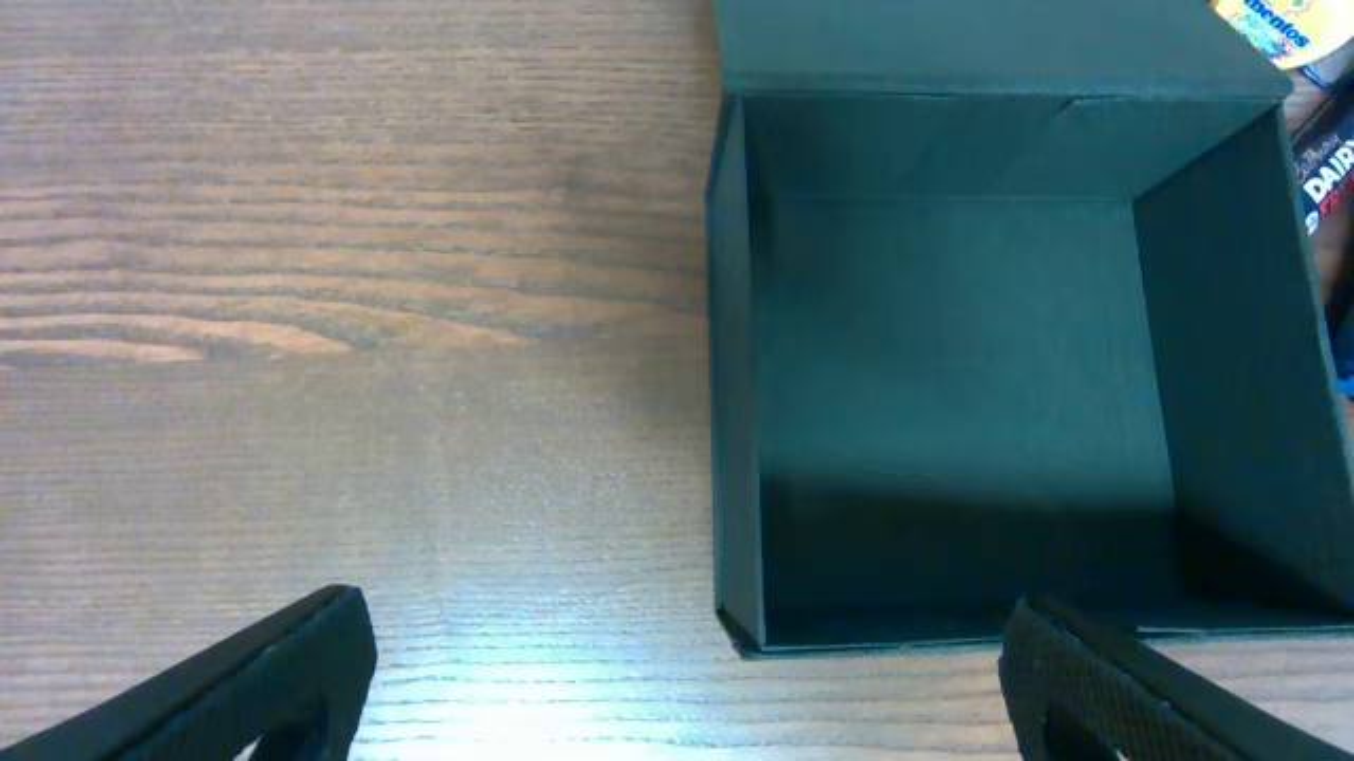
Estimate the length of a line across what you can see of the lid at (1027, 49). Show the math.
Real size ≈ 19.7 cm
Edges: (722, 49), (1253, 49)
Size in pixels = 1253 - 722 = 531 px
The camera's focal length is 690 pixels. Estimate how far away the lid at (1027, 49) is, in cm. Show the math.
Distance = focal length * real size / size in pixels = 690 * 19.7 / 531 = 25.6 cm
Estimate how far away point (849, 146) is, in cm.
26.6
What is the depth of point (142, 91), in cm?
30.4
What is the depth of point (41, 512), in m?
0.269
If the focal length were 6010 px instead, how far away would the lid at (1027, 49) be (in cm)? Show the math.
Distance = focal length * real size / size in pixels = 6010 * 19.7 / 531 = 223.0 cm
